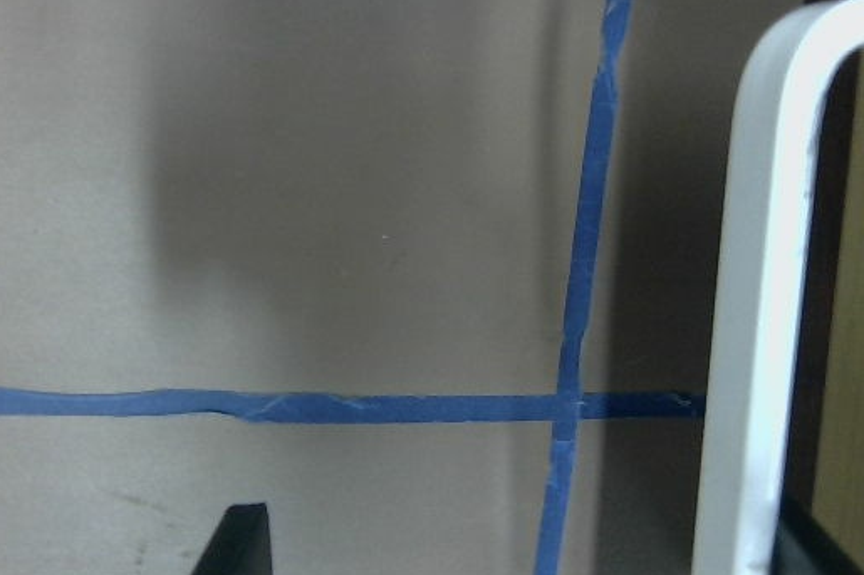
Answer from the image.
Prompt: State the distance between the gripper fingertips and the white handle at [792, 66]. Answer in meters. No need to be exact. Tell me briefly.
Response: The distance from the fingertips to the white handle at [792, 66] is 0.11 meters.

